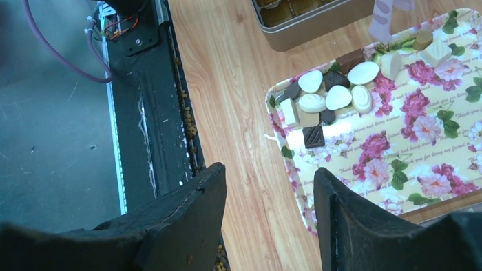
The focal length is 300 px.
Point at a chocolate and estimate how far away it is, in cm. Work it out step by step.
Pixel: (335, 78)
Edge pixels: (324, 82), (347, 78)
Size in pixels = √((347 − 324)² + (82 − 78)²) = 23 px
Physical size ≈ 3.0 cm
Distance = focal length × physical size ÷ size in pixels = 300 × 3.0 ÷ 23 = 39.1 cm
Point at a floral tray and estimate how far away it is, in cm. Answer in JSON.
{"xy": [454, 134], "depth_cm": 35.3}
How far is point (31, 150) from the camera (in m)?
0.53
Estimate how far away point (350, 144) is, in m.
0.38
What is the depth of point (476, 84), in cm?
36.0
